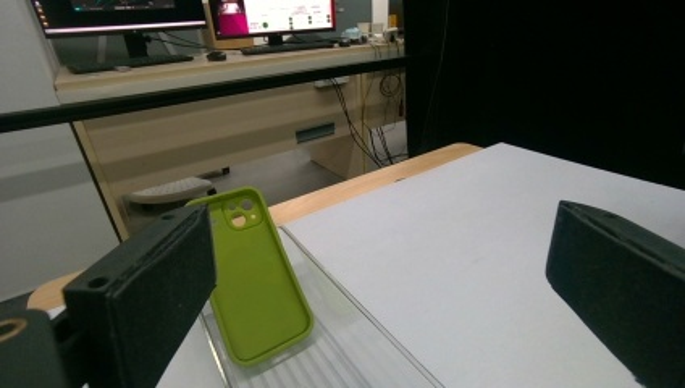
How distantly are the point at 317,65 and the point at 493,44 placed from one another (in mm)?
697

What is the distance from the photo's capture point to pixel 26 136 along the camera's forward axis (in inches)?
42.03

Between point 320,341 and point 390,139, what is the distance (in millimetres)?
1657

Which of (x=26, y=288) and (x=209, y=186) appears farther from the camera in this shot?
(x=209, y=186)

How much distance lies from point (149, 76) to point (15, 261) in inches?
29.81

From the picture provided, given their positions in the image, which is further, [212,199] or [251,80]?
[251,80]

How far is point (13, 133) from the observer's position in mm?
1049

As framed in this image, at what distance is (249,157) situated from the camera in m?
1.54

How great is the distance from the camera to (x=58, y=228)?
1.20 m

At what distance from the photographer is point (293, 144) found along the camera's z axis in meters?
1.64

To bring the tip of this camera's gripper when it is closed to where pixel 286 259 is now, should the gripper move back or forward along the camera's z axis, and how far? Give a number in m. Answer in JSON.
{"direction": "forward", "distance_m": 0.210}

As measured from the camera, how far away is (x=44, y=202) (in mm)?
1147

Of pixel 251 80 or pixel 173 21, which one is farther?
pixel 173 21

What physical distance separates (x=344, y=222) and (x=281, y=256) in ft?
0.56

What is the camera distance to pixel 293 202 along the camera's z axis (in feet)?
1.93

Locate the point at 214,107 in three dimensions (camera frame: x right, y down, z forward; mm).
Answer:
(-508, -337, 1370)

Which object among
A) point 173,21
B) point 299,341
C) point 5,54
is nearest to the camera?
point 299,341

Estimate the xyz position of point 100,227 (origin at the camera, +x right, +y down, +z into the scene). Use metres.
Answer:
(-0.886, 0.122, 1.270)

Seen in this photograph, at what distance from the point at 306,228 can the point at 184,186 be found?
1.57 m

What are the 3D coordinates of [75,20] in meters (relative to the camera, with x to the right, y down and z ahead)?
(-1.028, -0.663, 1.330)

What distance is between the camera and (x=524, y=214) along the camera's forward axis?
48.1 centimetres

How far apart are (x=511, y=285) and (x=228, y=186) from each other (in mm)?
1895

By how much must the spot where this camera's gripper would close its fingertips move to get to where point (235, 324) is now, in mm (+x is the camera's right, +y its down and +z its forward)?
(-102, 103, 183)

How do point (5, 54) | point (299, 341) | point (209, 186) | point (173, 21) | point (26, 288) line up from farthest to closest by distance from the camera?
1. point (209, 186)
2. point (173, 21)
3. point (26, 288)
4. point (5, 54)
5. point (299, 341)

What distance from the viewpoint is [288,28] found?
1.73 meters

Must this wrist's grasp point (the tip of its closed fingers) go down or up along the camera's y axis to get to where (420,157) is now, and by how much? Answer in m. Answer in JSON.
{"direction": "up", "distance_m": 0.083}

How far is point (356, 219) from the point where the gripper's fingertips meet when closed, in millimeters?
382
